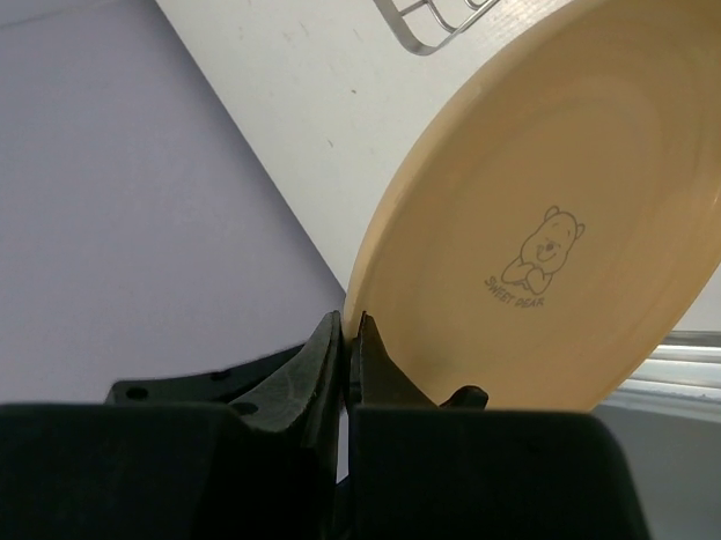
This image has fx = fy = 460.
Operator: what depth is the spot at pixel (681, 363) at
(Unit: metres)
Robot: 0.410 metres.
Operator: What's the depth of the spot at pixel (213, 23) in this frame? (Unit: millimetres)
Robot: 650 millimetres.
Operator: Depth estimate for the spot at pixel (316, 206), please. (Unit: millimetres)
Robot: 745 millimetres.
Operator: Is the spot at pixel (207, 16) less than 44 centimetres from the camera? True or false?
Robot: False.
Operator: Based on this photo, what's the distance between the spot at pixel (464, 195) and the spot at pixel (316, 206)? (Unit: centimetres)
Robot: 61.4 centimetres.
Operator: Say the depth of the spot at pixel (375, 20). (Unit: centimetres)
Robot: 43.9 centimetres.
